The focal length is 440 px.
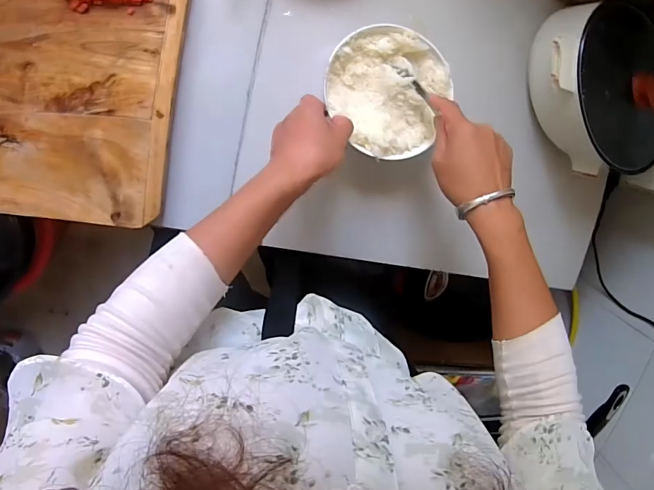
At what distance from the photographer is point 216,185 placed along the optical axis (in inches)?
20.38

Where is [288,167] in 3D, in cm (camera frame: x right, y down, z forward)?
(-3.2, -6.6, 36.5)

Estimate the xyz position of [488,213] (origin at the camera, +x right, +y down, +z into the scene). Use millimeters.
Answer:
(143, -27, 367)

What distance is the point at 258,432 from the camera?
207mm

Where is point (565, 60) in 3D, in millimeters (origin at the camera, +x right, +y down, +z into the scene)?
(286, -215, 426)

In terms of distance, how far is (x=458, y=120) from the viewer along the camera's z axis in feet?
1.25

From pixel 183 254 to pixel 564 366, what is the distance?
0.34 metres

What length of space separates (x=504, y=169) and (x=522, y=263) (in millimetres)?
89

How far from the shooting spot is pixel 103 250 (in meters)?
1.20

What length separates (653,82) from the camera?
412 millimetres

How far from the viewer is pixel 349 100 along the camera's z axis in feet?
1.48

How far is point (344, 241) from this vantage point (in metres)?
0.56

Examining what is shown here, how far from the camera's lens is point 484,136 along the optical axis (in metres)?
0.38

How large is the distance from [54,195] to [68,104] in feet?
0.36

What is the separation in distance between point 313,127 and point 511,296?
231mm

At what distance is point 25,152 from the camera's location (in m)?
0.42

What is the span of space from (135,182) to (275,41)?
23.1 centimetres
